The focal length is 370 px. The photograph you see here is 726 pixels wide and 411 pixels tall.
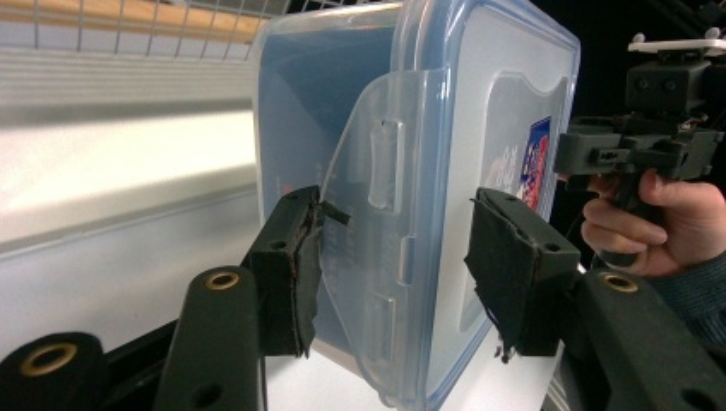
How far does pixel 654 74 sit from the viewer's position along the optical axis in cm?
25.5

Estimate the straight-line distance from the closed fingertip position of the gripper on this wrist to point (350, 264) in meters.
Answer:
0.02

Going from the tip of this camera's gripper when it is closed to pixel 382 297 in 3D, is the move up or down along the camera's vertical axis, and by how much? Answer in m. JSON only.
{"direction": "down", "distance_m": 0.024}

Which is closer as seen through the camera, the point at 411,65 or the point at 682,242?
the point at 411,65

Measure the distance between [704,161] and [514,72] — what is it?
0.17 meters

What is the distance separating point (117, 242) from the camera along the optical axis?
9.00 inches

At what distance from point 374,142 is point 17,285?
0.696ft

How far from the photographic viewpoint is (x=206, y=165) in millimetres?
288

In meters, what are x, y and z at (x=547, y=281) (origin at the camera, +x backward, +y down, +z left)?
(-0.074, 0.015, -0.037)

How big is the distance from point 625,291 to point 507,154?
12.4 centimetres

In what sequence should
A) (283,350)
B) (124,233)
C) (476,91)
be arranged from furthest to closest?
(124,233) > (476,91) > (283,350)

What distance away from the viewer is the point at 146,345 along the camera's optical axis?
0.213ft

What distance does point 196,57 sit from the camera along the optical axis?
0.36 meters

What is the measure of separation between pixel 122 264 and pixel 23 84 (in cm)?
14.4

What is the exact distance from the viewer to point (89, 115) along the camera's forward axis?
10.16 inches

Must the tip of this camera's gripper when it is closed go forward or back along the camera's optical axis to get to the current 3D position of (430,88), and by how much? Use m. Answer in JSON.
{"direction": "back", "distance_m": 0.025}

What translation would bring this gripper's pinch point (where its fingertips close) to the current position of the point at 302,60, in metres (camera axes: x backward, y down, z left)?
(-0.005, -0.048, 0.029)

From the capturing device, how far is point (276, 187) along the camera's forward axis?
0.494ft

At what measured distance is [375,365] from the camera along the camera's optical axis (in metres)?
0.12

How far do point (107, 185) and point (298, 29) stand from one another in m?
0.19

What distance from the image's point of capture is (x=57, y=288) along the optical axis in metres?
0.20

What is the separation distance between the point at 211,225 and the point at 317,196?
0.618 ft

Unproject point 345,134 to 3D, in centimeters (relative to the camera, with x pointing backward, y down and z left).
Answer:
(-10.2, -2.0, 0.5)

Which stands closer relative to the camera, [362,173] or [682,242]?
[362,173]

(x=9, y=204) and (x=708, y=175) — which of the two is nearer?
(x=9, y=204)

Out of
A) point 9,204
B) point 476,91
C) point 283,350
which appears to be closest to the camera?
point 283,350

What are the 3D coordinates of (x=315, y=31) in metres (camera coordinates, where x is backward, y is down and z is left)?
(-0.112, -0.053, 0.014)
